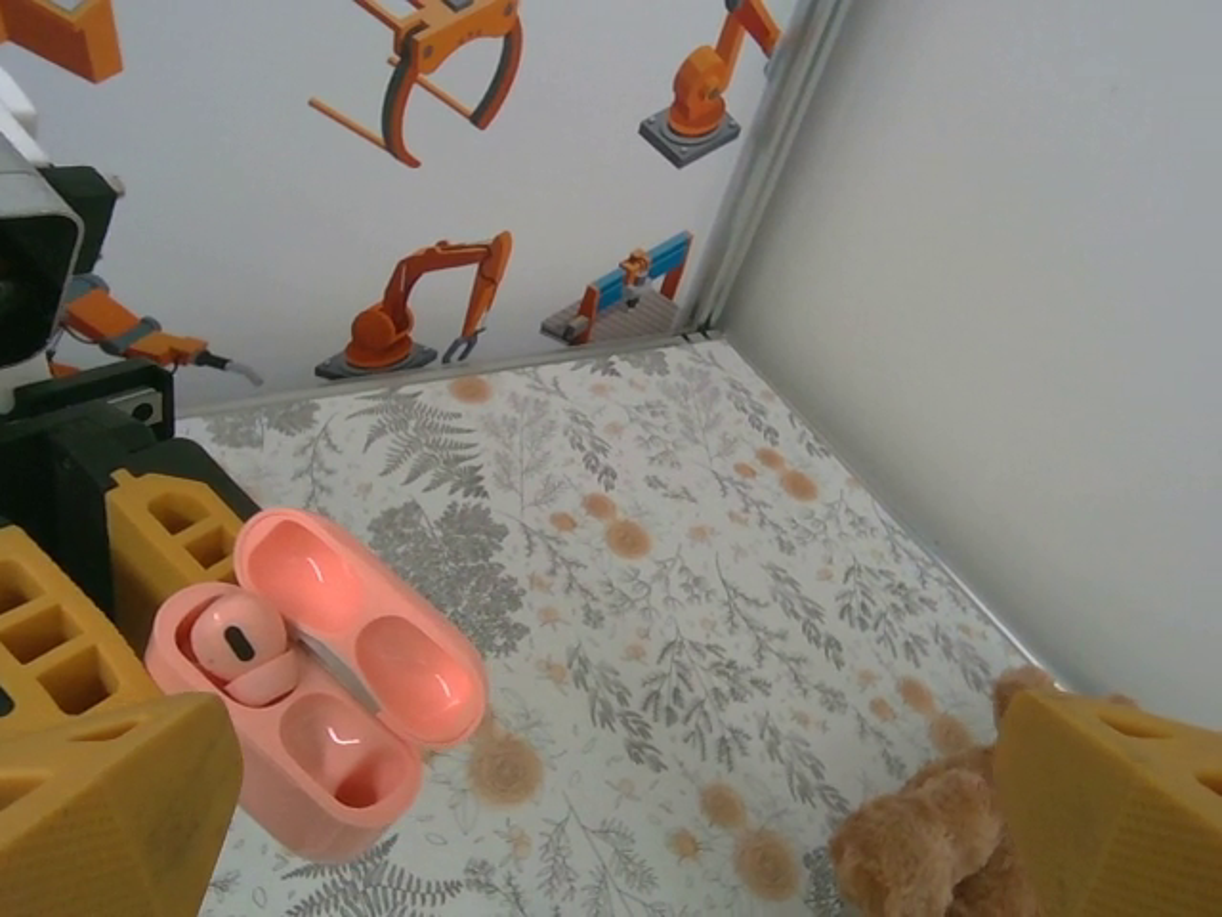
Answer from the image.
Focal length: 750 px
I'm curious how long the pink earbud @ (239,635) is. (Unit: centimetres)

about 2.2 centimetres

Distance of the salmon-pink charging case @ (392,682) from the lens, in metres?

about 0.146 metres

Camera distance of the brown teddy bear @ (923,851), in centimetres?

about 38.6 centimetres

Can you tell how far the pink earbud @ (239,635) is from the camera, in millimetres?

about 140 millimetres

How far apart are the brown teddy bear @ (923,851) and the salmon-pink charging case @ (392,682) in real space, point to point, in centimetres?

about 35.3 centimetres

